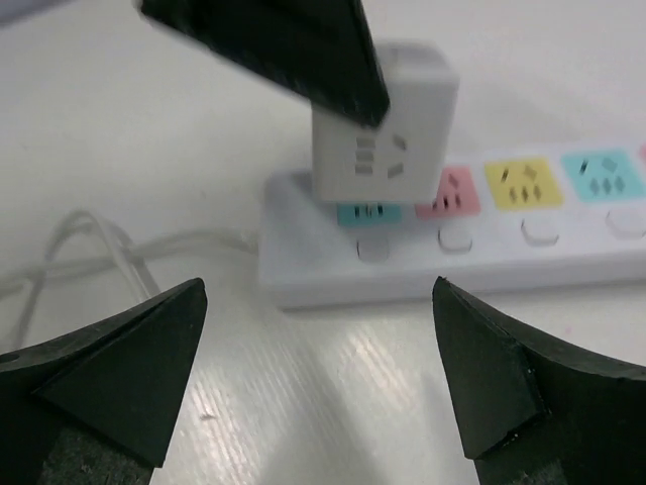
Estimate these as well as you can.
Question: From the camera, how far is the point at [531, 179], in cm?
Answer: 20.3

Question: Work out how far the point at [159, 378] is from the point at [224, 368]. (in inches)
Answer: 3.7

